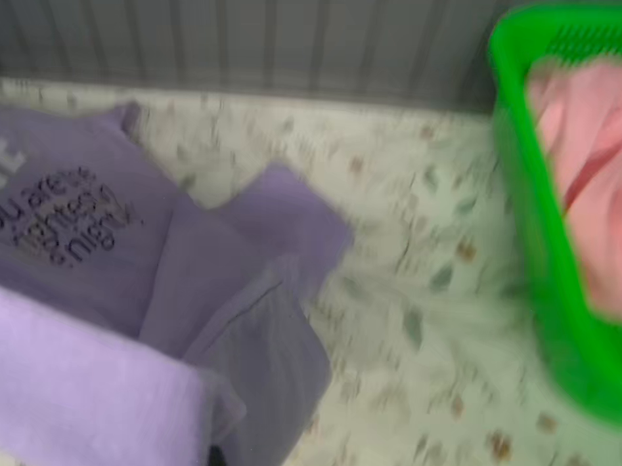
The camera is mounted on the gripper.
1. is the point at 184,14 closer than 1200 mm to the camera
Yes
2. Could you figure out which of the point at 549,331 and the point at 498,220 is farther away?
The point at 498,220
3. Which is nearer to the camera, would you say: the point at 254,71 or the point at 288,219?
The point at 288,219
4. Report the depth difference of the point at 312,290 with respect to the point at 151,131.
-90 mm
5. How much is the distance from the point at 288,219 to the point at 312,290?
71 mm
